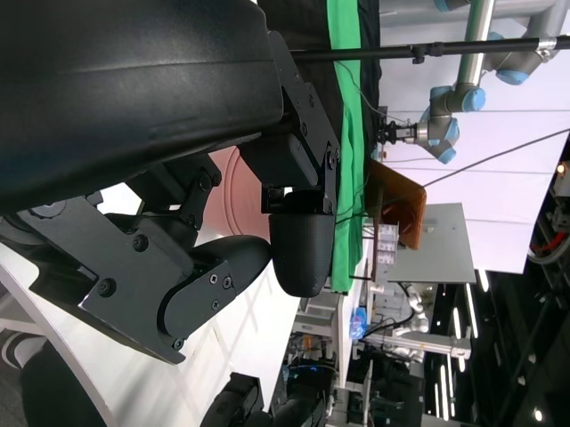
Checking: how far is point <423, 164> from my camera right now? Looks like 210.6 cm.
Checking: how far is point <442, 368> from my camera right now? Looks like 527.7 cm.
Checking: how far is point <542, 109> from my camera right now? Looks like 180.8 cm.
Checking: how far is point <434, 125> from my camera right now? Looks like 126.6 cm.
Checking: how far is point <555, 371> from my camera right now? Looks like 418.6 cm.
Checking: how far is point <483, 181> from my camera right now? Looks like 212.8 cm.
